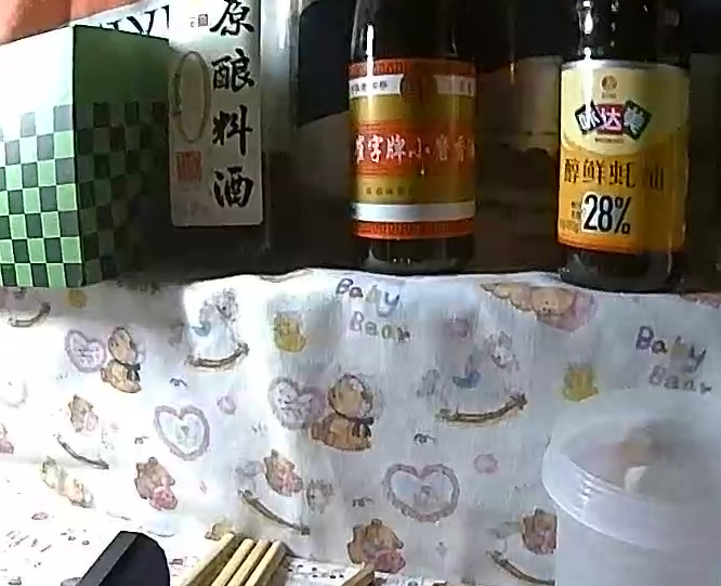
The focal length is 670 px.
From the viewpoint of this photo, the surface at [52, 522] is 14.0 inches away.
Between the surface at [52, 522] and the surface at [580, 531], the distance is 12.2 inches.
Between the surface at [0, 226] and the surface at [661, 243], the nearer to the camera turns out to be the surface at [661, 243].
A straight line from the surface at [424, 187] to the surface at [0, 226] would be 9.1 inches long.
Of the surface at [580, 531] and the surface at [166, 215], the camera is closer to the surface at [580, 531].
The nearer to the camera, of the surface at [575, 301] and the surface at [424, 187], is the surface at [575, 301].
